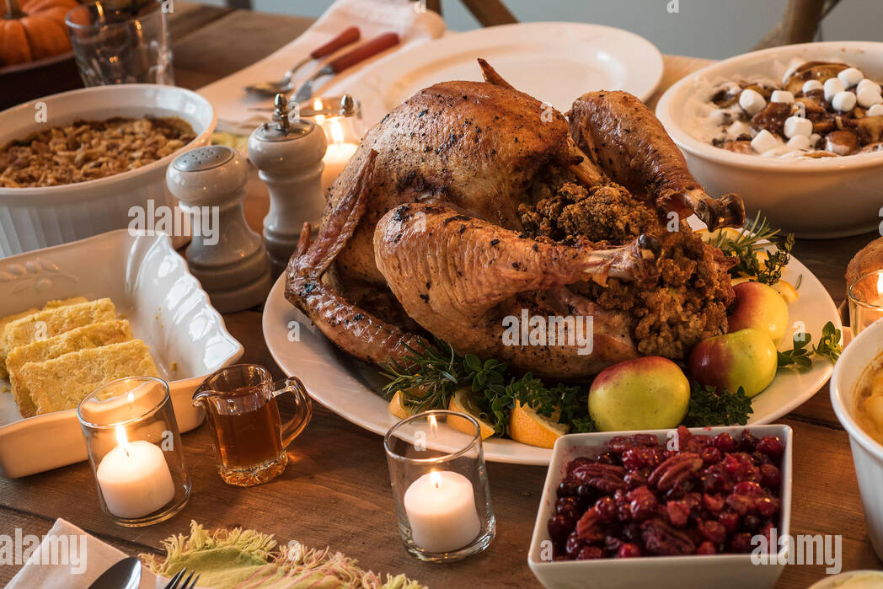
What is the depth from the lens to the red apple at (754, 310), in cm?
133.7
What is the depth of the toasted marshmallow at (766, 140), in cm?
147.6
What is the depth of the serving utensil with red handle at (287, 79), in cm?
185.9
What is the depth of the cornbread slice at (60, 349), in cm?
136.4
